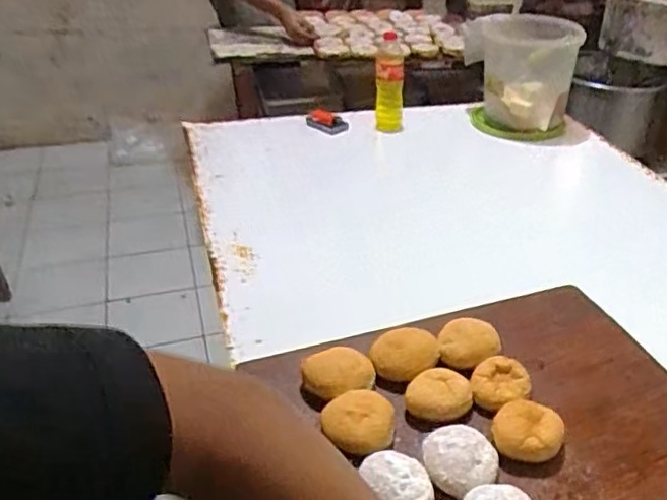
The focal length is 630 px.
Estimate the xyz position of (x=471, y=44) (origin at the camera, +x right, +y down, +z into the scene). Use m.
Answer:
(0.373, -0.547, 1.703)

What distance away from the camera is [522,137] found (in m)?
1.58

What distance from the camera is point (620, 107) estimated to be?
95.84 inches

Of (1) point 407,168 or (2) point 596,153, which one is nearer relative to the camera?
(2) point 596,153

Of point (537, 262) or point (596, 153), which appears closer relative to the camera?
point (596, 153)

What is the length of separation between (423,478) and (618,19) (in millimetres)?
2219

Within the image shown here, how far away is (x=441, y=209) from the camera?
71.31 inches

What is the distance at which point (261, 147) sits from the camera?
5.429 ft

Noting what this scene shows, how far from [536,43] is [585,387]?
1004mm

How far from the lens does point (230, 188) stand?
5.652ft

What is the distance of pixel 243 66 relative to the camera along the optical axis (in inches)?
94.12

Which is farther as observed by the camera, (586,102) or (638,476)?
(586,102)

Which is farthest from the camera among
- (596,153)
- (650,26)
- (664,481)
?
(650,26)

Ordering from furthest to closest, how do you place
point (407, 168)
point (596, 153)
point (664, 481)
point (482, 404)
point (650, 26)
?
point (650, 26) → point (407, 168) → point (596, 153) → point (482, 404) → point (664, 481)

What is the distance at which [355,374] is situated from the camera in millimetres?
812

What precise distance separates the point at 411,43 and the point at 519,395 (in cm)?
168.5

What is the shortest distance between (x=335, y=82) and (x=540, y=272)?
3.763 ft

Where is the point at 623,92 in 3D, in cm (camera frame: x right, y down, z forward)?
(112.8, -61.6, 236.2)

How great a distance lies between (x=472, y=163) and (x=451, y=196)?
11.8 centimetres

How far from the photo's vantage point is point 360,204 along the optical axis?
71.06 inches

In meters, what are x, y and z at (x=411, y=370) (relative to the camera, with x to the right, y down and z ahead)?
(0.107, 0.163, 0.843)

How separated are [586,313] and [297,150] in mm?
931

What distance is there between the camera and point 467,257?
1.88 metres
